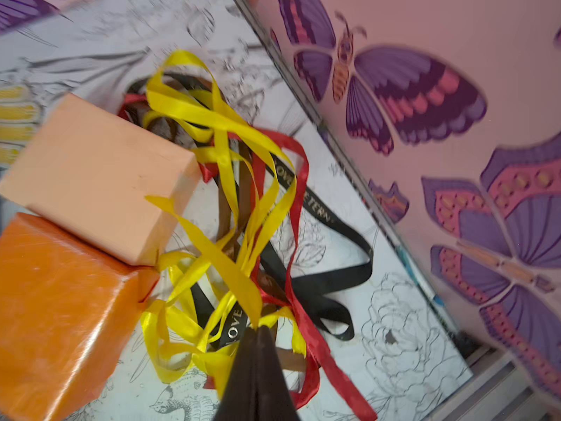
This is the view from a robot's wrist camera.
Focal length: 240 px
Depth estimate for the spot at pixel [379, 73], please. Roughly 10.9 inches.
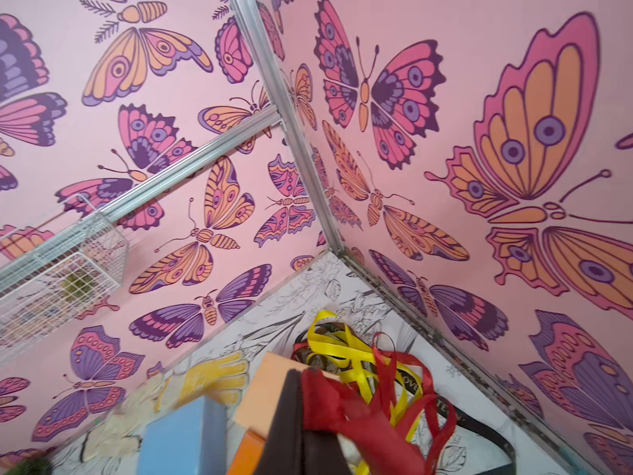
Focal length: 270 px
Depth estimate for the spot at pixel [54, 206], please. Roughly 18.9 inches.
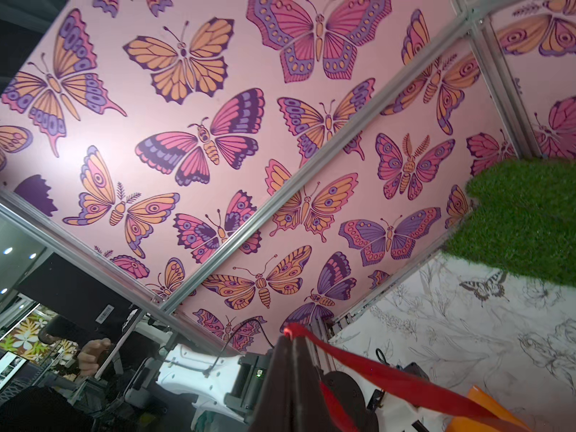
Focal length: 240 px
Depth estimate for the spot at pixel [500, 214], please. Roughly 22.7 inches.
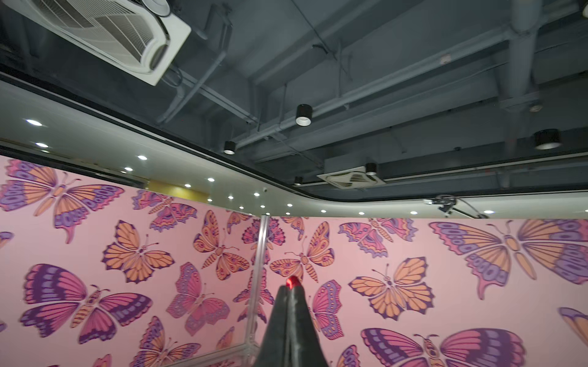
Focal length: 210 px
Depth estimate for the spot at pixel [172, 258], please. Roughly 30.4 inches.
